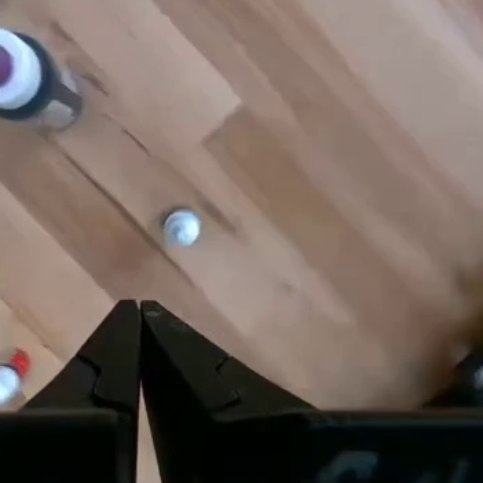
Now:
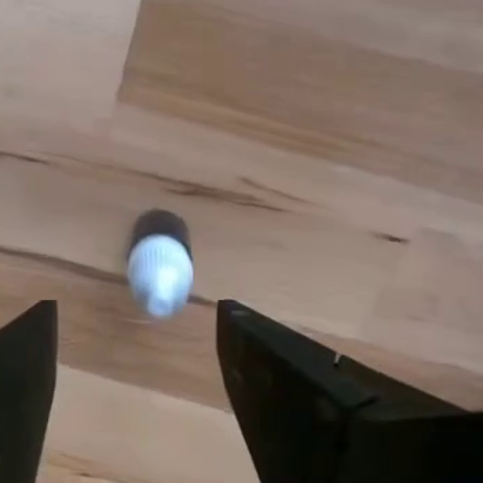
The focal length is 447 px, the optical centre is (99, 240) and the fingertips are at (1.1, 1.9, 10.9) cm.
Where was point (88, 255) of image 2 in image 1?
[136, 211]
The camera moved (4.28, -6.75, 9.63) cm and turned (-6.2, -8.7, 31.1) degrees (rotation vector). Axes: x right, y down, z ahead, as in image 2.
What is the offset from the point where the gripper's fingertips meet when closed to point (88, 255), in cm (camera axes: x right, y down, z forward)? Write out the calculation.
In image 1: (136, 211)
Lens distortion: small
With the camera's turn undone = (136, 211) rotated by (6.2, 8.7, -31.1) degrees = (169, 129)
Shift in y = 129 - 255 = -126 px
Pixels from centre = 129 - 240 = -111 px
Depth = (focal length * move down - pixels from centre * move ahead) / shift = (447 * (-6.75) - (-111) * 9.63) / (-126) = (-3017.25 - (-1068.93)) / (-126) = -1948.32 / (-126) = 15.5 cm
Right of the camera = (x - centre x) * depth / focal length = (88 - 99) * 15.5 / 447 = -0.4 cm
Down from the camera = (y - centre y) * depth / focal length = (255 - 240) * 15.5 / 447 = 0.5 cm
Offset = (right, down, depth) - fingertips = (-0.4, 0.5, 15.5) - (1.1, 1.9, 10.9) = (-1.5, -1.4, 4.6) cm
Would the fingertips close on that exact spot? no
